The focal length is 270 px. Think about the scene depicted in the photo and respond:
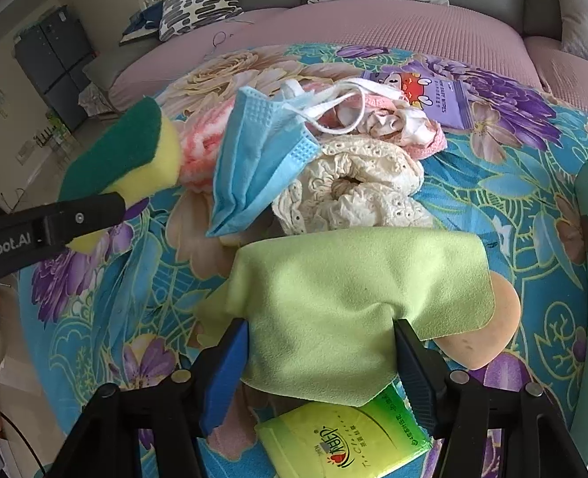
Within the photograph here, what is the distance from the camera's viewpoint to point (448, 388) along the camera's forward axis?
62mm

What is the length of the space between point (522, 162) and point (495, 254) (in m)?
0.096

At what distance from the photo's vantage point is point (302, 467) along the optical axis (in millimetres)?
84

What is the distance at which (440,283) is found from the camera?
0.339ft

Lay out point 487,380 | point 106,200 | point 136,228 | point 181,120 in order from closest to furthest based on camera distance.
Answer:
1. point 487,380
2. point 106,200
3. point 136,228
4. point 181,120

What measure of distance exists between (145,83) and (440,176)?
1007 mm

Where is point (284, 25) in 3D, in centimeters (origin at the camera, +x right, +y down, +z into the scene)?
(-3.5, -48.7, 48.2)

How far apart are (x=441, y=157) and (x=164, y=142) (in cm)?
18.1

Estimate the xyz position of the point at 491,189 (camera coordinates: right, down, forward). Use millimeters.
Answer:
(133, -36, 148)

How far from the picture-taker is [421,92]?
19.0 centimetres

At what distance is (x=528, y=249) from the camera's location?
0.120m

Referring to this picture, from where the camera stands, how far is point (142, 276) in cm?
19.0

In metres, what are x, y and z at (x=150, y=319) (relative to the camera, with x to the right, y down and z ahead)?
(-0.103, 0.055, 0.168)

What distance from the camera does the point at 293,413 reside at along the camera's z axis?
0.099 meters

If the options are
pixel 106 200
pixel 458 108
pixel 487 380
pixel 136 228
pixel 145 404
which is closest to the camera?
pixel 145 404

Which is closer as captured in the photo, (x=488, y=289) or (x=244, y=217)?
(x=488, y=289)

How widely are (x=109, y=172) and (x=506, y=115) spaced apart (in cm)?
31.5

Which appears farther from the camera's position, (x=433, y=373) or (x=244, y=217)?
(x=244, y=217)

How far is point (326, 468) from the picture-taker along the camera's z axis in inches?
3.21

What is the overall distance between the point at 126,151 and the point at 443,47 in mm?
425

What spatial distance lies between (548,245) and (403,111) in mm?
125

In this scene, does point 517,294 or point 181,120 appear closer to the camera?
point 517,294

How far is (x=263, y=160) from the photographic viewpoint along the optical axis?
122mm
